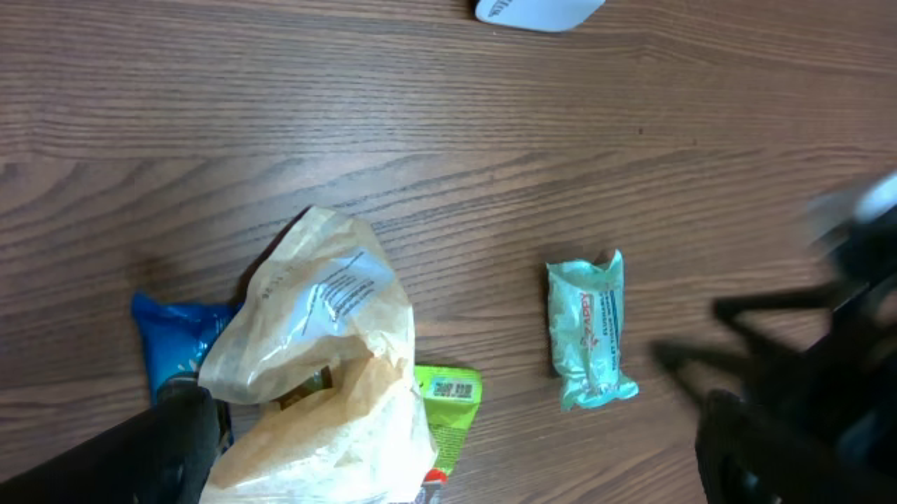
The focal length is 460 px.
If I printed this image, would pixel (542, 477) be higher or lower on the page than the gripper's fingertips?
lower

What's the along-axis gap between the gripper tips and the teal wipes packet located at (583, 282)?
236 mm

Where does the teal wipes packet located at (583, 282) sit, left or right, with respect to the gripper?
right

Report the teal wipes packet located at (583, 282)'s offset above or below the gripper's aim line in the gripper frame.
103 mm down

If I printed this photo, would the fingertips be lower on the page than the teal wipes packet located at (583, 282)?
yes

